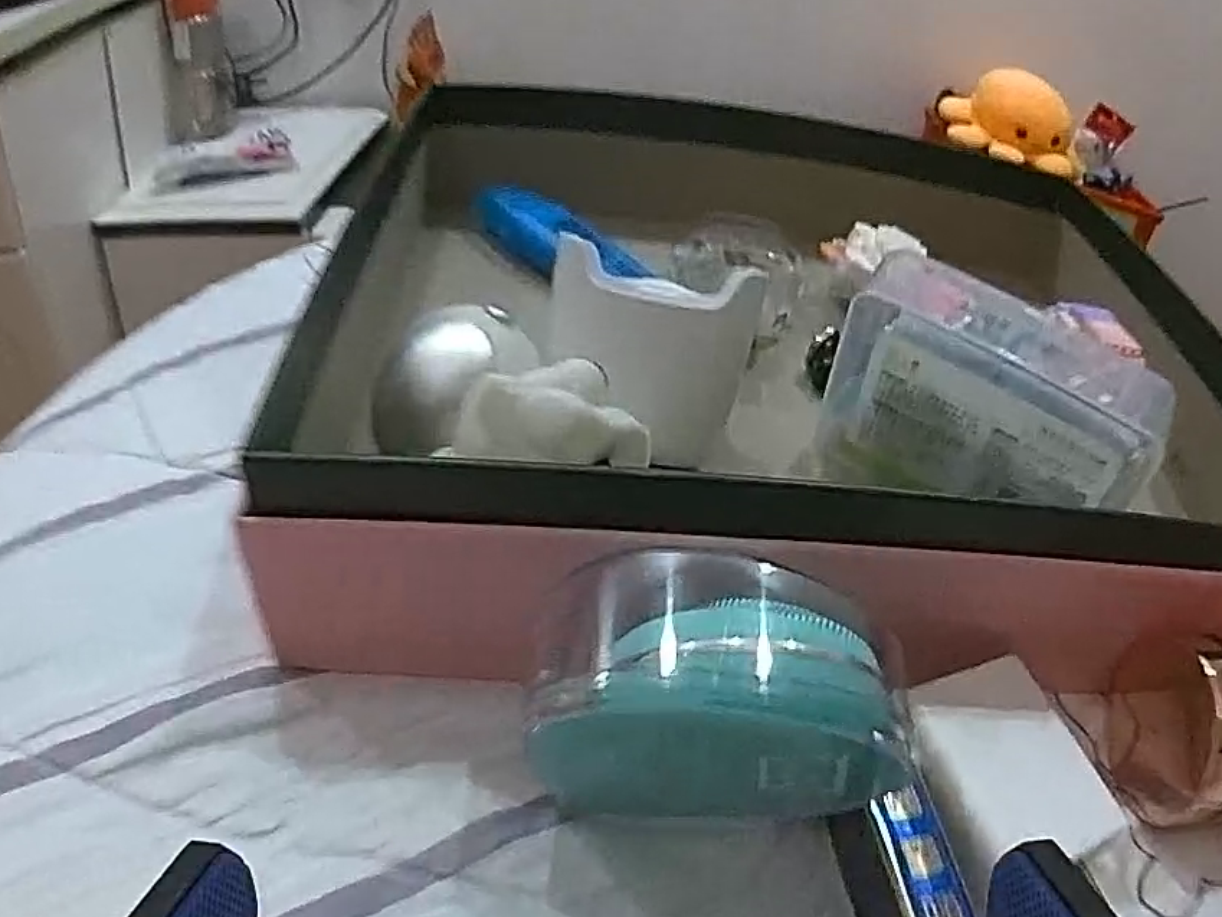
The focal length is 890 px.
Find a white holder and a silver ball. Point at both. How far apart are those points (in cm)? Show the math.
White holder: at (671, 349), depth ≈ 20.6 cm
Silver ball: at (446, 349), depth ≈ 19.3 cm
Difference in the image plane ≈ 5.2 cm
Depth difference = 20.6 - 19.3 = 1.3 cm
Total distance = √(difference in the image plane² + depth difference²) = √(5.2² + 1.3²) = 5.4 cm
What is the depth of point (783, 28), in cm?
104.6
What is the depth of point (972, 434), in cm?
21.1
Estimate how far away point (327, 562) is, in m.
0.163
